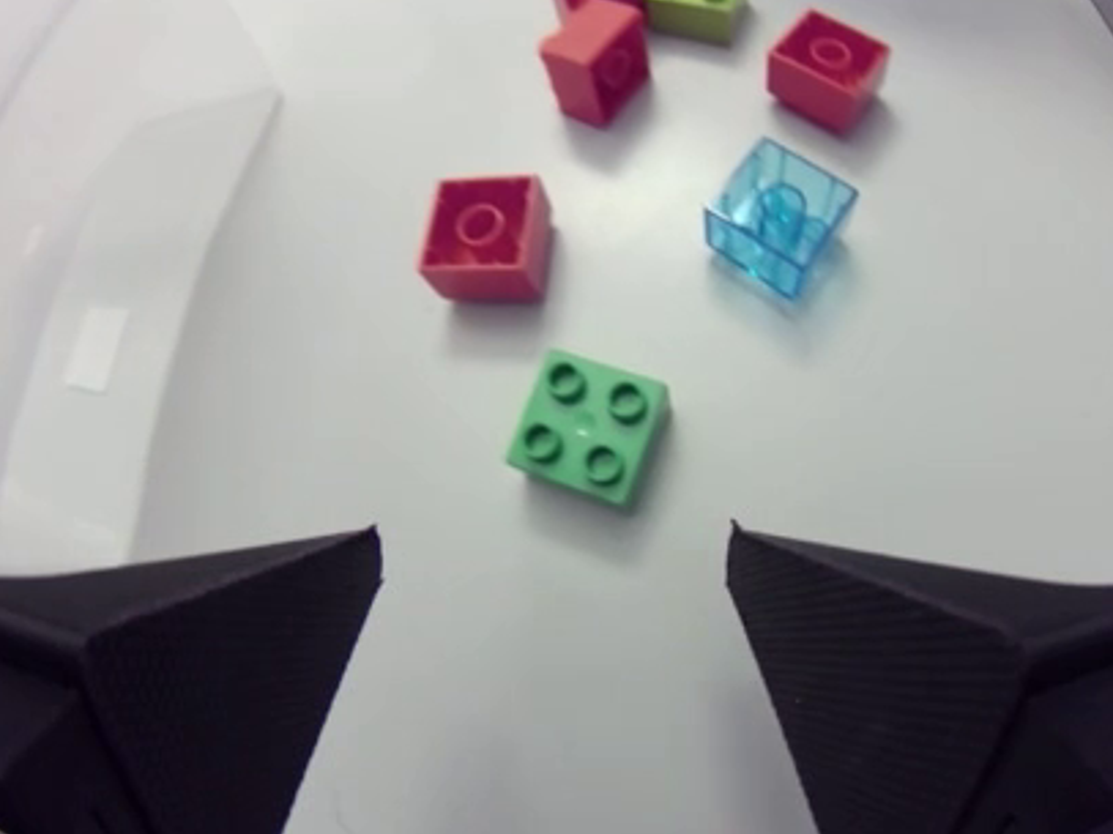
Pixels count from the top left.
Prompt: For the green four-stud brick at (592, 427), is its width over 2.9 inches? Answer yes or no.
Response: no

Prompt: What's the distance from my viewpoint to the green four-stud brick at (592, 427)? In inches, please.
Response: about 6.0 inches

